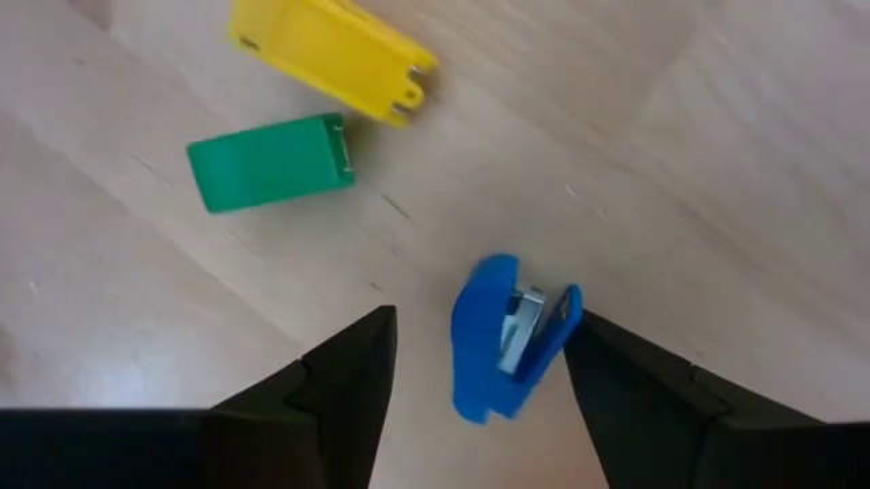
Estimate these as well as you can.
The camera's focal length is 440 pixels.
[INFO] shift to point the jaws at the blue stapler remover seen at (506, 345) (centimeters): 0.6 right, then 0.1 down
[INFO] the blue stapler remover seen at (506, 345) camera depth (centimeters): 10.3
